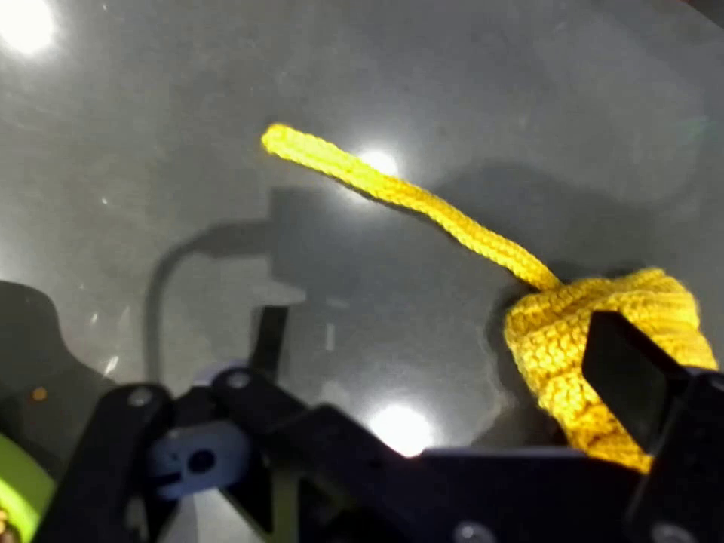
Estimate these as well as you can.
What distance is the point at (412, 304) from the camera at, in m? Roughly is fine. Format: JSON -> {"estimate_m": 0.30}
Camera distance of the point at (53, 273), in m? Roughly is fine. Format: JSON -> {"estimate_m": 0.23}
Range to the point at (105, 271), in m? Roughly is fine. Format: JSON -> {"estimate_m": 0.24}
Between the point at (269, 456) and the point at (636, 65), how far is it, in m? Roughly is fine. Format: JSON -> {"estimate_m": 0.36}
Find out if the point at (636, 65) is farther than 0.2 metres from the camera
Format: JSON -> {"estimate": true}
Say the depth of the point at (269, 456). Use m. Roughly is fine. Format: JSON -> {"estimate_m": 0.10}
need distance the point at (13, 228) to the point at (409, 237)
Use m. Roughly is fine. Format: JSON -> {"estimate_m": 0.19}
How far apart are the point at (105, 271) and the point at (53, 273) in real space, point to point, in m? Roughly is fine. Format: JSON -> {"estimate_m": 0.02}
